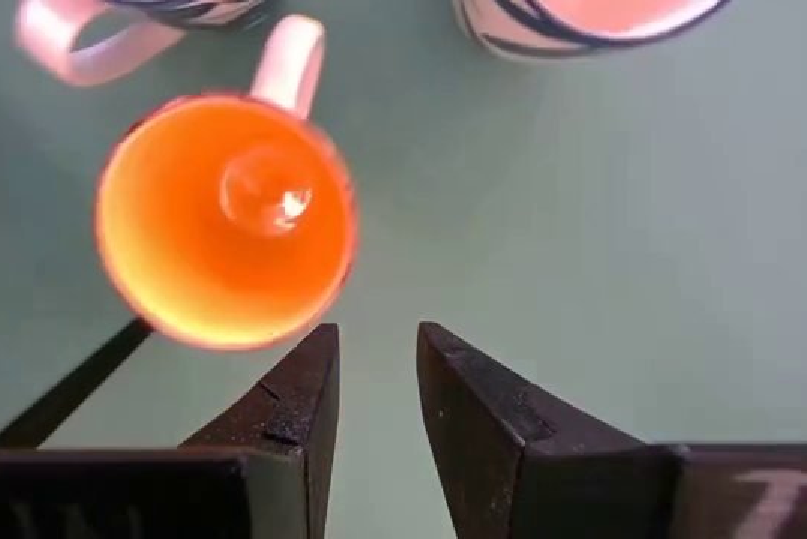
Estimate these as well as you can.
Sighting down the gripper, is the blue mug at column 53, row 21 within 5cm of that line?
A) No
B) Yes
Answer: A
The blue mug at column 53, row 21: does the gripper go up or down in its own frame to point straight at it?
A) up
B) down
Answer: A
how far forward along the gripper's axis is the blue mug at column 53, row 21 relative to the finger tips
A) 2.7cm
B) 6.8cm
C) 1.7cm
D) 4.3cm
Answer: B
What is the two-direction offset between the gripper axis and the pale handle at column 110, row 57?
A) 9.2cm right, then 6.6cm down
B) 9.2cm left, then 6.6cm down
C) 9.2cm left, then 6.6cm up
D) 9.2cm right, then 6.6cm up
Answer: C
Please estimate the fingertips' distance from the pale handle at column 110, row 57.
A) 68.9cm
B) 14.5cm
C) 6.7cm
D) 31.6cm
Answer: B
